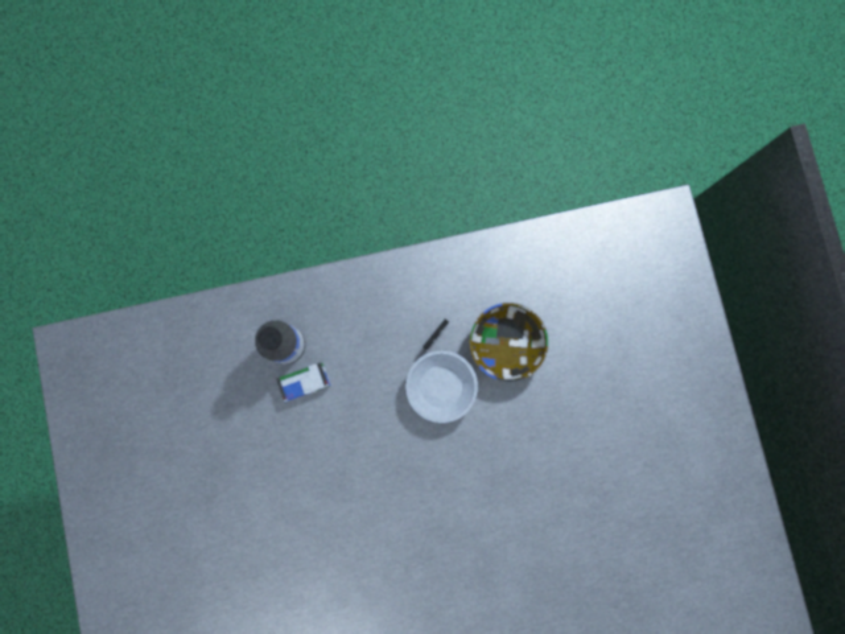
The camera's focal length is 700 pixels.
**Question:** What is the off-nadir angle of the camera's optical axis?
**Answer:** 7 deg

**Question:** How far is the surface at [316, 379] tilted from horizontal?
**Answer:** 1 deg

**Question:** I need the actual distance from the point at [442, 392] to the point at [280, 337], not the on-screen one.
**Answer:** 25cm

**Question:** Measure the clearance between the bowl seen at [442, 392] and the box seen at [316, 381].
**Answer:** 11cm

